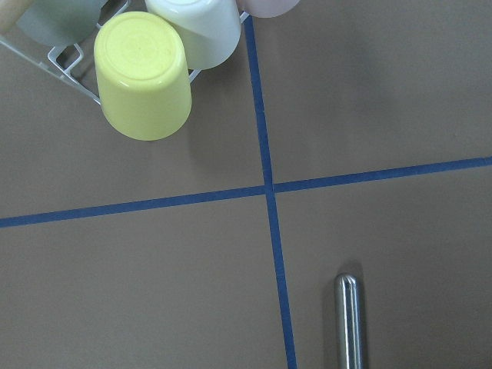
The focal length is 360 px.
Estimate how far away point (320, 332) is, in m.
0.382
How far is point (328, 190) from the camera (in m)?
0.383
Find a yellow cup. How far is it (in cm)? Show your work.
Pixel: (139, 50)
Edge pixels: (98, 82), (187, 69)
Size in pixels = √((187 - 98)² + (82 - 69)²) = 90 px
Actual size ≈ 6.0 cm
Distance from the camera = focal length × actual size / size in pixels = 360 × 6.0 / 90 = 24.0 cm
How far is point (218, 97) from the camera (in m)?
0.384
